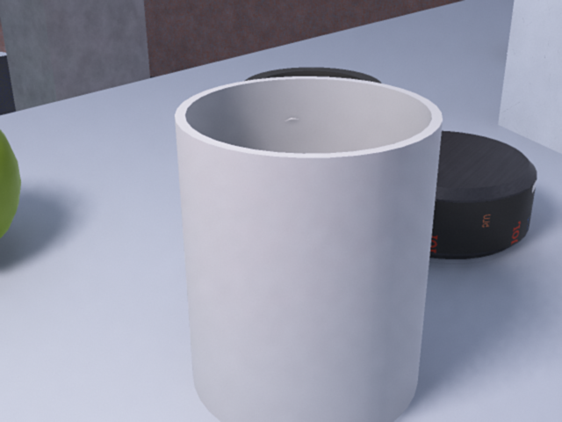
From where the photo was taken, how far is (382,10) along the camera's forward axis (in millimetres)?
3433

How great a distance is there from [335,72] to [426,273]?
33.5 cm

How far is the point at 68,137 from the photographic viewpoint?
477 mm

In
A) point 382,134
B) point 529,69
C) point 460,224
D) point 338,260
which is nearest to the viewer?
point 338,260

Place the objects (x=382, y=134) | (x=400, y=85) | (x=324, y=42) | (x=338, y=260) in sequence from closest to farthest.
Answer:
(x=338, y=260), (x=382, y=134), (x=400, y=85), (x=324, y=42)

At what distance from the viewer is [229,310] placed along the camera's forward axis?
0.680 ft

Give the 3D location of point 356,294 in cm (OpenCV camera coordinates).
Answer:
(2.1, 2.3, 19.9)

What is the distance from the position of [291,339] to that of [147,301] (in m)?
0.108

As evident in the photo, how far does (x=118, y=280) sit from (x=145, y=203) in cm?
8.0

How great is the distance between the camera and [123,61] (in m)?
2.045

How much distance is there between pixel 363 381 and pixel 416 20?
70.3cm

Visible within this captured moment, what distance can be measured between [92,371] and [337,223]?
0.384ft

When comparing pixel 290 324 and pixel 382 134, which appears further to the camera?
pixel 382 134

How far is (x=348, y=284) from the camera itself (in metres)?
0.196

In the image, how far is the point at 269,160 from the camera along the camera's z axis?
181 millimetres

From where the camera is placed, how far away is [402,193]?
0.193 m

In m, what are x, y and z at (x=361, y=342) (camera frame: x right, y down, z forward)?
(0.023, 0.038, 0.206)

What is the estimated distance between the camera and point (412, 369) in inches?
9.07

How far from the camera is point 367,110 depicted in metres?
0.245

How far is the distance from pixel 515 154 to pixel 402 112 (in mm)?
135

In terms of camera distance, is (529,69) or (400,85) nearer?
(529,69)

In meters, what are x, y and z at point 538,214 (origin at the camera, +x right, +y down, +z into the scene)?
(0.132, 0.002, 0.367)

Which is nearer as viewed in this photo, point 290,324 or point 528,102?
point 290,324
